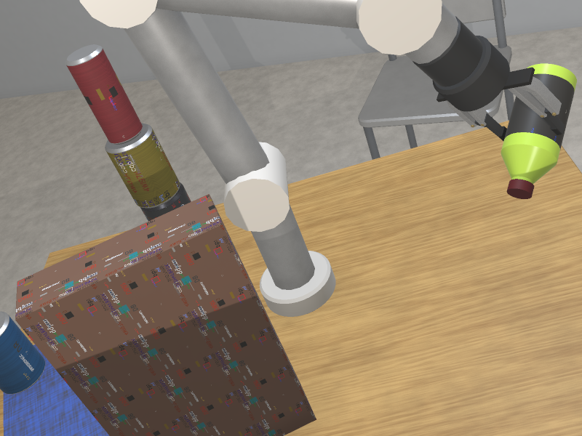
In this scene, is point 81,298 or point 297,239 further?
point 297,239

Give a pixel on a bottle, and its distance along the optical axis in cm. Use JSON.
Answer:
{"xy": [535, 134], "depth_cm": 80.5}

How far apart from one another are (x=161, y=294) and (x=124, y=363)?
0.089 metres

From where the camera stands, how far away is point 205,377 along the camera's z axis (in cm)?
70.8

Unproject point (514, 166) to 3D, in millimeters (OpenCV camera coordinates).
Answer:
(274, -63, 817)

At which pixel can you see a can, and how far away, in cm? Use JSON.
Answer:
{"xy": [145, 168], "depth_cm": 96.3}

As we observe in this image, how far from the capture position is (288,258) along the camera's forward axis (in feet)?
2.963

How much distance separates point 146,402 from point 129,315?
0.395ft

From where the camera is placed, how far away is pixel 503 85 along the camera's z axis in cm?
73.9

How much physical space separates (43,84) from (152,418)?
14.226 ft

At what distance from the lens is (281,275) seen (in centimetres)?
92.2

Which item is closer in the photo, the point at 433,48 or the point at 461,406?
the point at 433,48

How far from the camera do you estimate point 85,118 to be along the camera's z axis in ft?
13.344

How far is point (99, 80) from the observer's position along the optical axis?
89.1 cm

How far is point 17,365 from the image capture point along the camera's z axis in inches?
38.28

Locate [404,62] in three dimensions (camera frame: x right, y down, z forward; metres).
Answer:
(0.400, -0.546, 2.342)

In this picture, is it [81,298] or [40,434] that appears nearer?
[81,298]

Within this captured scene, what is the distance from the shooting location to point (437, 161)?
1.124 metres
